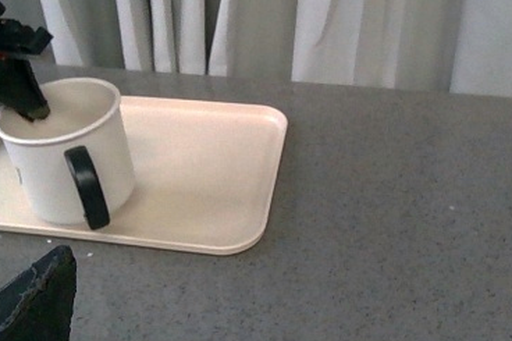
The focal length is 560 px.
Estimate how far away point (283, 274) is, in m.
0.420
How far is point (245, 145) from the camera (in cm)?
57.0
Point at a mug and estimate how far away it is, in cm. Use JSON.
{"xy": [73, 162], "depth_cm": 40.7}
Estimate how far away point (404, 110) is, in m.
0.636
